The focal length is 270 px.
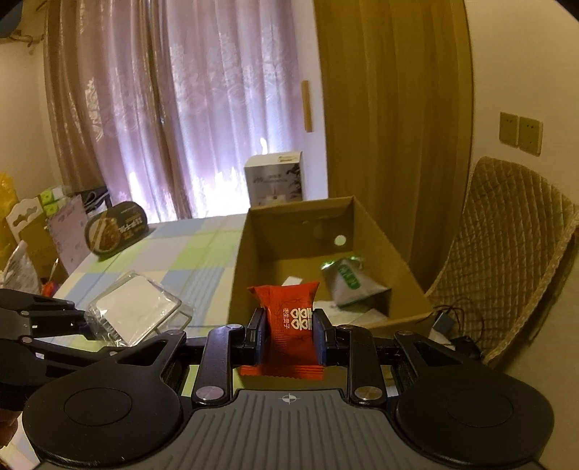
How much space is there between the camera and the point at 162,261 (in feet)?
2.081

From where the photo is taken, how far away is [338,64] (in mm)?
598

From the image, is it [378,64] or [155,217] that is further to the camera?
[155,217]

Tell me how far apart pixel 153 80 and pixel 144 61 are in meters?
0.154

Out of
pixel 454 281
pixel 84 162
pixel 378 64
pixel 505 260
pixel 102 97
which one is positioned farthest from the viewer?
pixel 84 162

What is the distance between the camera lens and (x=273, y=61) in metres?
1.226

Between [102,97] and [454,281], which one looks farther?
[102,97]

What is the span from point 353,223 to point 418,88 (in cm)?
49.1

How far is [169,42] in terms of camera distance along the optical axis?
1.118m

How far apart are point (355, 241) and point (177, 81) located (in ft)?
4.697

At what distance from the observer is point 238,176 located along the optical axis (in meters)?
1.605

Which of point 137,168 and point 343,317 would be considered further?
point 137,168

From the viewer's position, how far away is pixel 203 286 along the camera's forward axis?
1.761 feet

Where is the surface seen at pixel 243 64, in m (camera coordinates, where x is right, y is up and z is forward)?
(-0.251, 1.041, 1.250)

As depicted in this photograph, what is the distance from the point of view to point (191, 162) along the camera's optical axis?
152.5 centimetres

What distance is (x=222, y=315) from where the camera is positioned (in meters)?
0.461

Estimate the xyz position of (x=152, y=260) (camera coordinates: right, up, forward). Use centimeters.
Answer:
(-35.3, -2.7, 64.4)

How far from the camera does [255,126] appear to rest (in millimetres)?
1445

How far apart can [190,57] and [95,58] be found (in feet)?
2.371

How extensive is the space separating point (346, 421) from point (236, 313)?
24.4 cm

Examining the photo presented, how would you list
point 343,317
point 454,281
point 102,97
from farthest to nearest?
point 102,97
point 454,281
point 343,317

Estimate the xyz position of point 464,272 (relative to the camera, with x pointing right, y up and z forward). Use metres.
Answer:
(0.555, -0.070, 0.724)

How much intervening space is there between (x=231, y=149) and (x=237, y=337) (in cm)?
158.9
